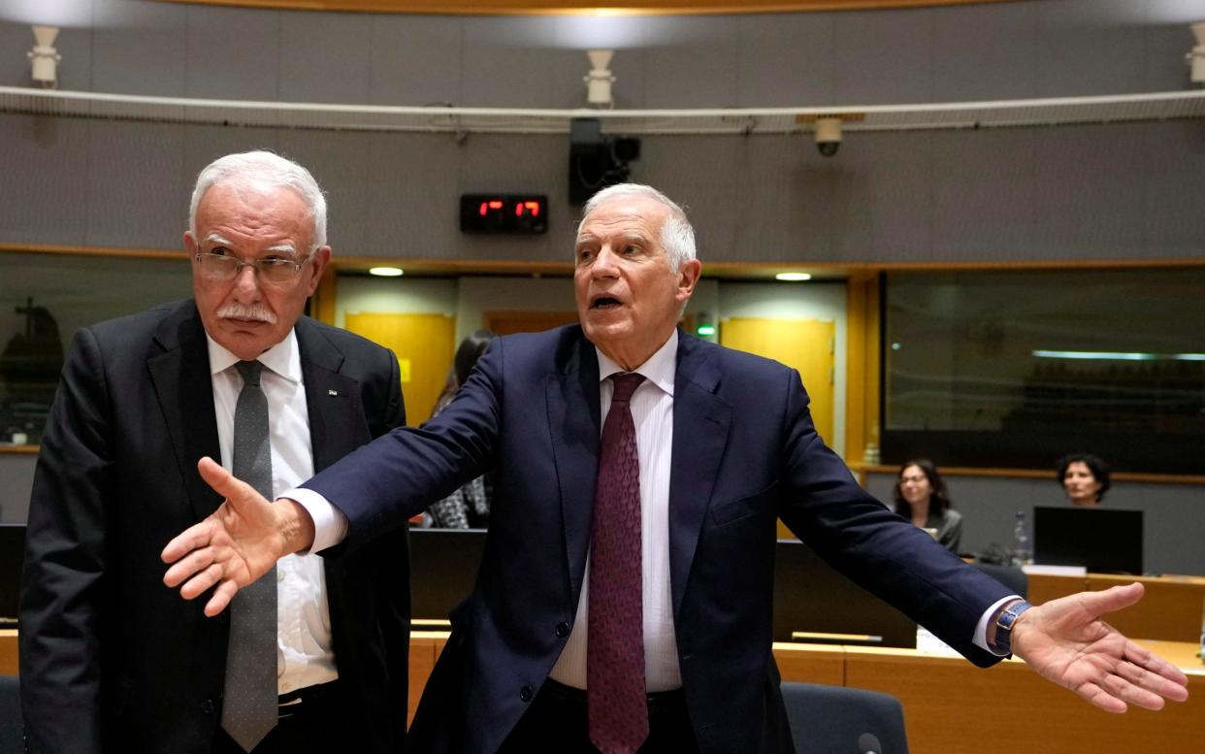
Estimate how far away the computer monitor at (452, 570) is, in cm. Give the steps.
Opposite edges: (444, 529), (444, 623)
Physical span ≈ 26.7 cm
Span in pixels = 623 - 529 = 94 px
Focal length ≈ 1100 px
Depth = focal length * physical span / span in pixels = 1100 * 26.7 / 94 = 312.4 cm
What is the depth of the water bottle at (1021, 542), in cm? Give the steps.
Opposite edges: (1023, 511), (1021, 567)
Physical span ≈ 31.6 cm
Span in pixels = sqrt((1023 - 1021)^2 + (567 - 511)^2) = 56 px
Depth = focal length * physical span / span in pixels = 1100 * 31.6 / 56 = 620.7 cm
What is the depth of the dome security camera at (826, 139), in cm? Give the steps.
Opposite edges: (828, 117), (828, 157)
Physical span ≈ 26.4 cm
Span in pixels = 157 - 117 = 40 px
Depth = focal length * physical span / span in pixels = 1100 * 26.4 / 40 = 726.0 cm
